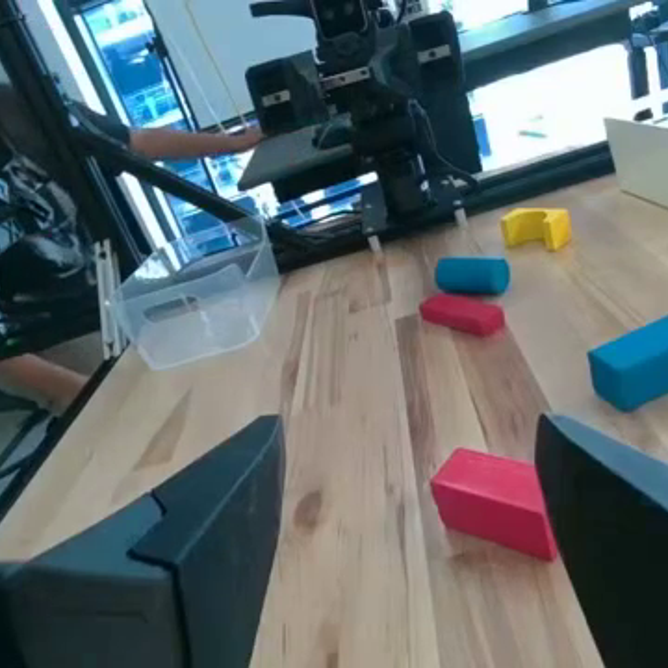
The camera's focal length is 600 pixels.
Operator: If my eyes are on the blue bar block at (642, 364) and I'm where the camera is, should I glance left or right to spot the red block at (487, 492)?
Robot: left
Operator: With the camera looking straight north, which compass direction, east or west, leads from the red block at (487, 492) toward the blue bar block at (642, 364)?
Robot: east
